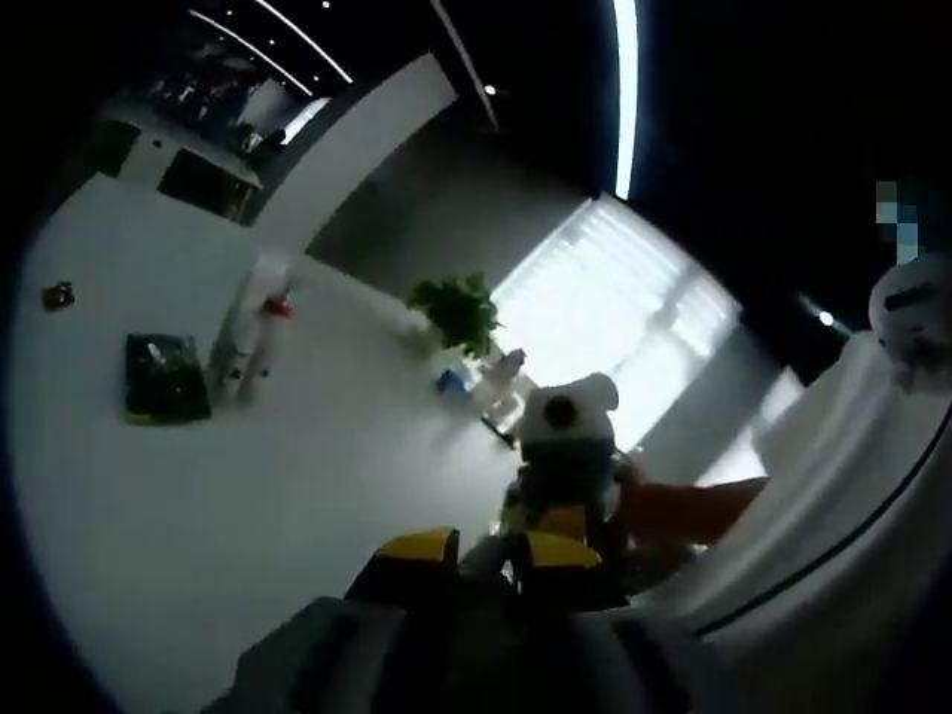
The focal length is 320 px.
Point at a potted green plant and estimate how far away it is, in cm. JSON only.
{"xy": [457, 305], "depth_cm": 116.5}
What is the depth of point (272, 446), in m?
0.318
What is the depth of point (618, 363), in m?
2.321
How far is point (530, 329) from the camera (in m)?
2.499
